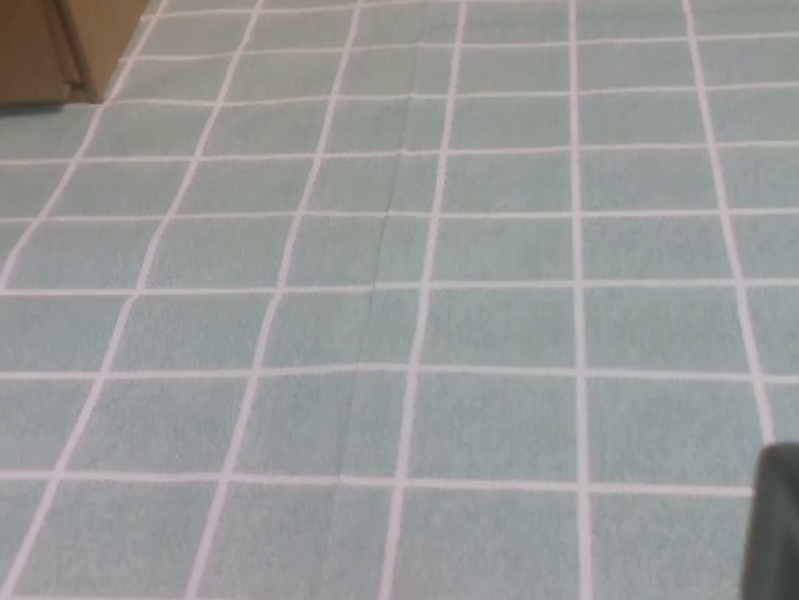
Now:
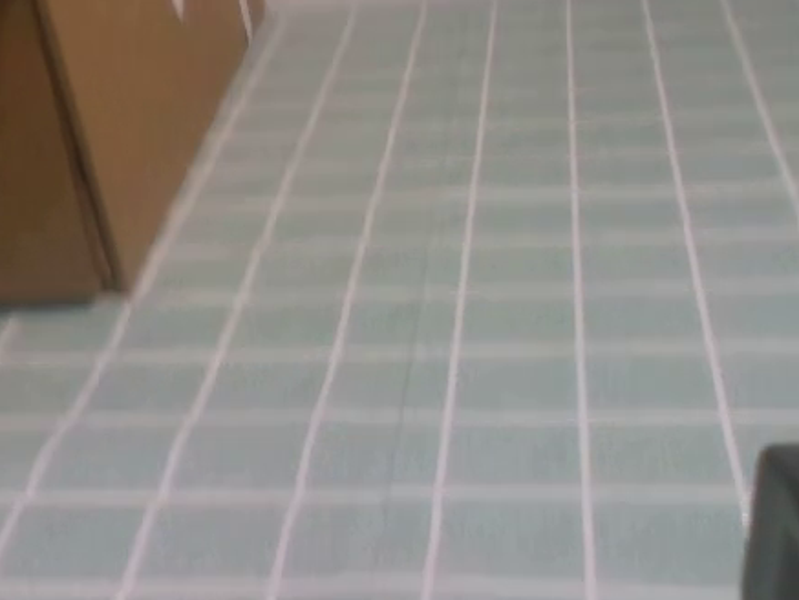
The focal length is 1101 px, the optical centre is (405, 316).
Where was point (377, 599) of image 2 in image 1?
[361, 385]
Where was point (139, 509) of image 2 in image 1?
[115, 297]
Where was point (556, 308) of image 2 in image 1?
[551, 110]
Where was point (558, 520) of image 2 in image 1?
[548, 311]
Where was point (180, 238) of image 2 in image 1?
[154, 45]
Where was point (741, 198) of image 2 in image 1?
[747, 2]
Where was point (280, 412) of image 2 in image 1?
[261, 212]
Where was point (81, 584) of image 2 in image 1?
[54, 373]
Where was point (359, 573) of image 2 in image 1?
[342, 362]
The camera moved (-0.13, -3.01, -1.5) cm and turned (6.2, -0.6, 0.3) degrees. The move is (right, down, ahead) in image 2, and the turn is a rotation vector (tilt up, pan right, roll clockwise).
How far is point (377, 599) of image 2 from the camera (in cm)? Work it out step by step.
Match in image 1: (361, 385)
Lens distortion: small
With the camera's turn undone = (361, 385) rotated by (-6.2, 0.6, -0.3) degrees = (373, 506)
Disparity in y = 506 − 599 = -93 px
Pixels from centre = 506 − 316 = 190 px
Depth = (focal length × move down − pixels from centre × move ahead) ÷ disparity = (1101 × (-3.01) − 190 × (-1.5)) ÷ (-93) = (-3314.01 − (-285)) ÷ (-93) = -3029.01 ÷ (-93) = 32.6 cm
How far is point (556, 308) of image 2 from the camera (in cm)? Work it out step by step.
Match in image 1: (551, 110)
Lens distortion: small
With the camera's turn undone = (551, 110) rotated by (-6.2, 0.6, -0.3) degrees = (560, 230)
Disparity in y = 230 − 308 = -78 px
Pixels from centre = 230 − 316 = -86 px
Depth = (focal length × move down − pixels from centre × move ahead) ÷ disparity = (1101 × (-3.01) − (-86) × (-1.5)) ÷ (-78) = (-3314.01 − 129) ÷ (-78) = -3443.01 ÷ (-78) = 44.1 cm
